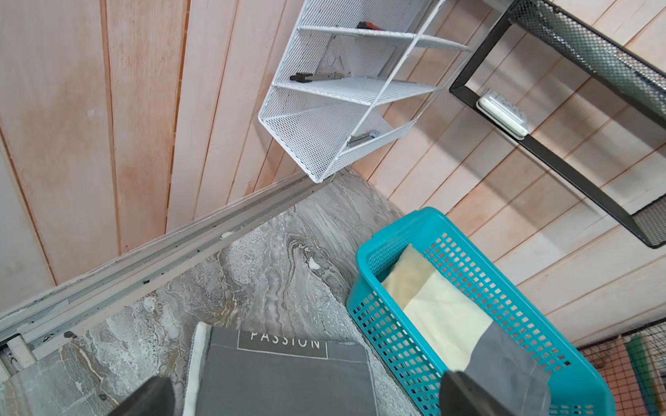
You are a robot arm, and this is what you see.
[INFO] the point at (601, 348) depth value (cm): 58.5
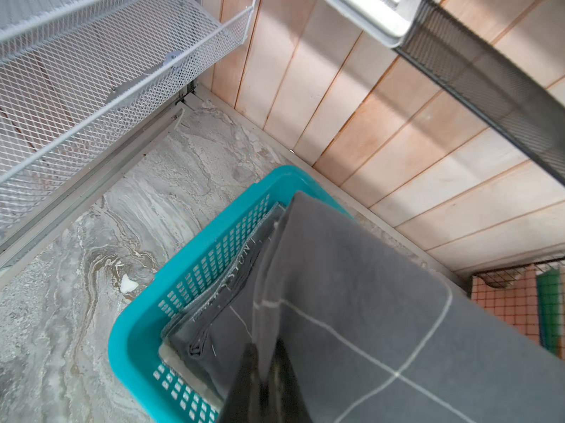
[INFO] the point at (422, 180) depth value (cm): 39.9
